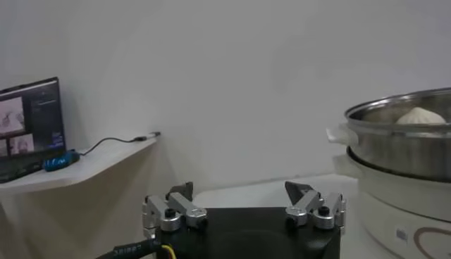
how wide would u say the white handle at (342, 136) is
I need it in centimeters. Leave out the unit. 4.7
